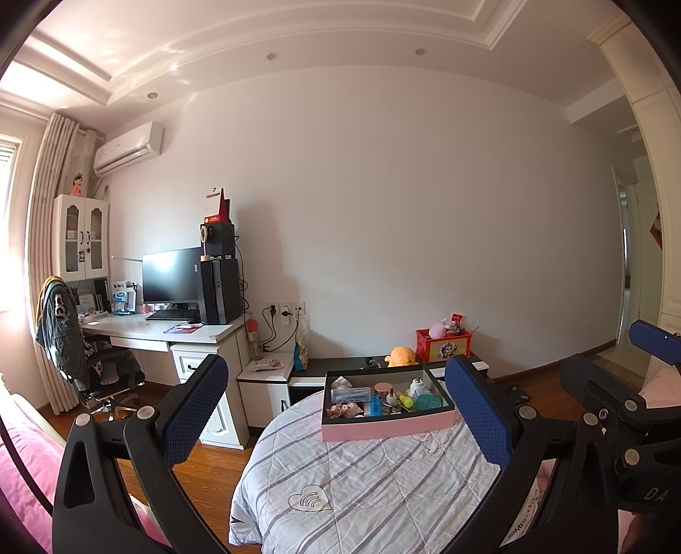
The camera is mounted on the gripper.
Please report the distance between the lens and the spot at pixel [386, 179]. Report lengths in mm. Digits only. 1596
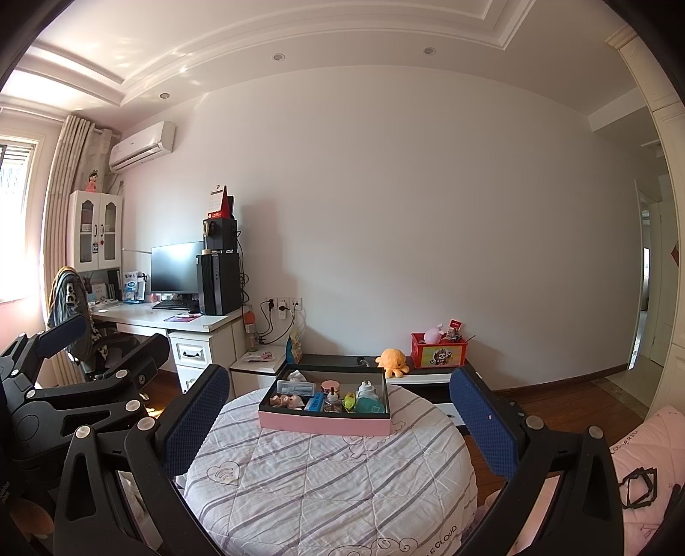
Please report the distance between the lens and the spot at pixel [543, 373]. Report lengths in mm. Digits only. 1574
